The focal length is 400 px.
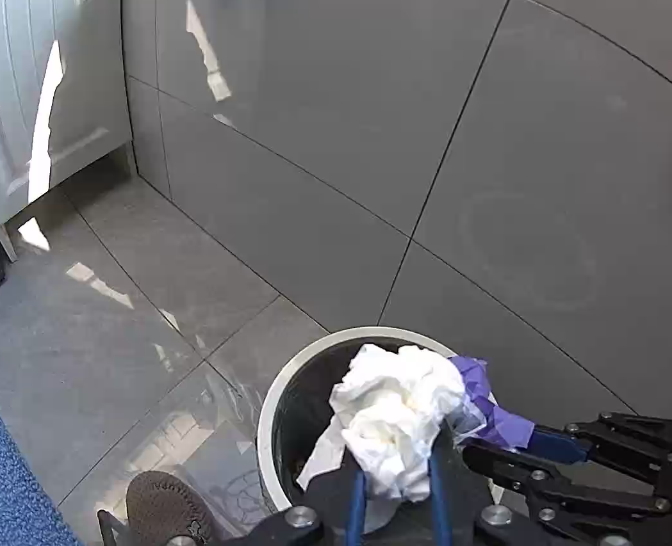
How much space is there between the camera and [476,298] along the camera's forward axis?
17.37 inches

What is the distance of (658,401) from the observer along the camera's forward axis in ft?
1.022

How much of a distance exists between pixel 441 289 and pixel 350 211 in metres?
0.154

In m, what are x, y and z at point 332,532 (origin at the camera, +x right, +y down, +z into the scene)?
(-0.002, 0.053, 0.068)

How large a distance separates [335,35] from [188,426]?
59.1cm

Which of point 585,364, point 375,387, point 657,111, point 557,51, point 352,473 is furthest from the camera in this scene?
point 585,364

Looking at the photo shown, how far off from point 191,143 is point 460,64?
21.94 inches

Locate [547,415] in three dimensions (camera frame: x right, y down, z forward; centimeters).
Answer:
(28.4, 18.7, 45.0)

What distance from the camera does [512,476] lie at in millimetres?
150

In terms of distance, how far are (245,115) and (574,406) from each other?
23.99 inches

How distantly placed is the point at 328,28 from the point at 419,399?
0.403 meters

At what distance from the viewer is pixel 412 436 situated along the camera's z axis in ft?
0.348

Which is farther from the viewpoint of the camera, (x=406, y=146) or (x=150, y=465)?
(x=150, y=465)

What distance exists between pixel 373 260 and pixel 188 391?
38.2cm

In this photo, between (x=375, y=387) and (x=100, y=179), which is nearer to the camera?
(x=375, y=387)

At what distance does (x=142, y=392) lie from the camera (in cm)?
60.6

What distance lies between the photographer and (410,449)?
105 mm

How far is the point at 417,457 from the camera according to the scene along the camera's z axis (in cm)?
10.5

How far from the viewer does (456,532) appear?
0.208 feet

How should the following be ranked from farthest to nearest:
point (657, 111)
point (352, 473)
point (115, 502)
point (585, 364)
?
point (115, 502) > point (585, 364) > point (657, 111) > point (352, 473)

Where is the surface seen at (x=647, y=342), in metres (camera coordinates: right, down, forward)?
(0.309, 0.058, 0.299)

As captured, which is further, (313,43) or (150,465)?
(150,465)

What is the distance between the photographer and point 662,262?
25.6 cm
